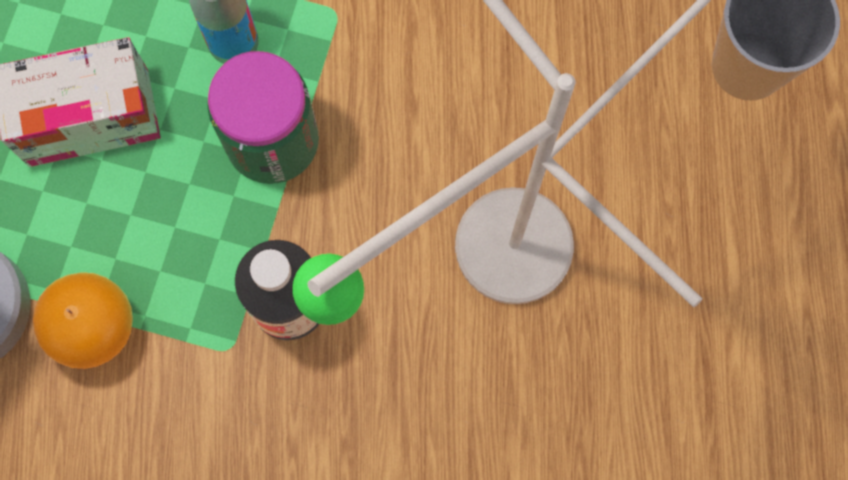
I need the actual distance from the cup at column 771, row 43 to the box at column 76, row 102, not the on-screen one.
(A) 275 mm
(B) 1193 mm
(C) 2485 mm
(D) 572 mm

D

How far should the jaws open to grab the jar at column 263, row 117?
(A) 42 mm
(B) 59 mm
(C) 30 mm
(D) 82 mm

D

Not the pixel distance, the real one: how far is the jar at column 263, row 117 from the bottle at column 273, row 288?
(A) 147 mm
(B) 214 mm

A

